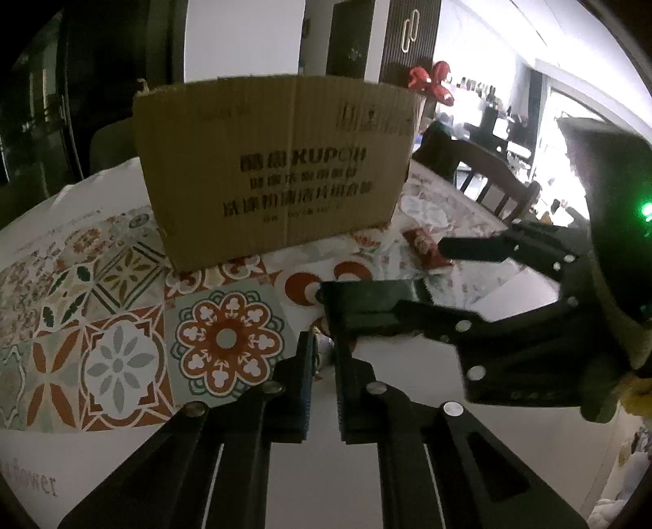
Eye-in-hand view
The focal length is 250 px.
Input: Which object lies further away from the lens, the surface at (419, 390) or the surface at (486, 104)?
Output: surface at (486, 104)
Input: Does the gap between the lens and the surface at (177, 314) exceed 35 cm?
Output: Nope
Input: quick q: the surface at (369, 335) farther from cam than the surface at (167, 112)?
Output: Yep
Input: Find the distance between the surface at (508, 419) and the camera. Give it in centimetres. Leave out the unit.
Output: 12.4
